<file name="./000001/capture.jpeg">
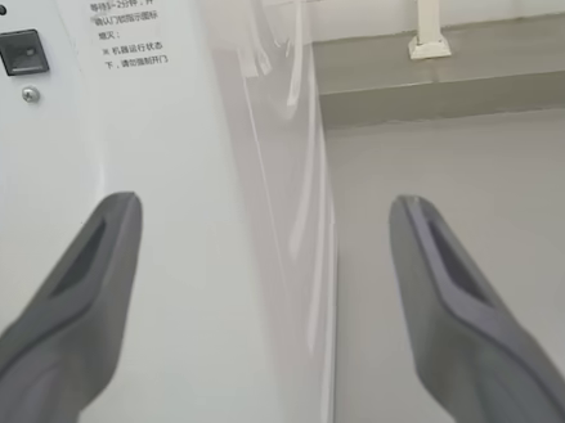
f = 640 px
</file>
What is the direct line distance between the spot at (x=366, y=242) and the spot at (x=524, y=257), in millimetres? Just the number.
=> 176
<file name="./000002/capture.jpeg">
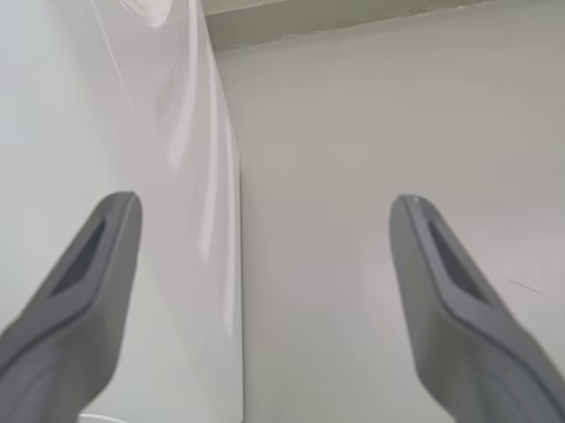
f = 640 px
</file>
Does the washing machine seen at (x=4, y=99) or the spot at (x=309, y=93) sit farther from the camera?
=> spot at (x=309, y=93)
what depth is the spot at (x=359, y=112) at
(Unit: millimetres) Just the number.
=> 789
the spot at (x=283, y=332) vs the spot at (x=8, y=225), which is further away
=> spot at (x=283, y=332)
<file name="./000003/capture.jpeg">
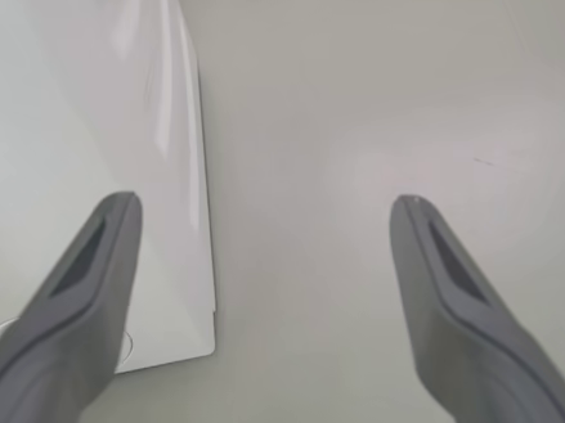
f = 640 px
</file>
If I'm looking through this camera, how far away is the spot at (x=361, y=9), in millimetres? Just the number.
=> 724
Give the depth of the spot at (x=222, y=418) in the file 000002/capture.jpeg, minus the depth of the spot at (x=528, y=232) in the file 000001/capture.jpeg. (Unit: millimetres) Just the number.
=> -292
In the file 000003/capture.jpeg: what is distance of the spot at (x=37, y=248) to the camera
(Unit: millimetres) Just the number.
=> 363
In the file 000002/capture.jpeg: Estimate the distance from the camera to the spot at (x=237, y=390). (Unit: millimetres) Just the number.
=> 527
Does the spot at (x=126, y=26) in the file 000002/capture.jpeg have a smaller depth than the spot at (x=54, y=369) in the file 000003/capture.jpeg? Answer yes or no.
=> No
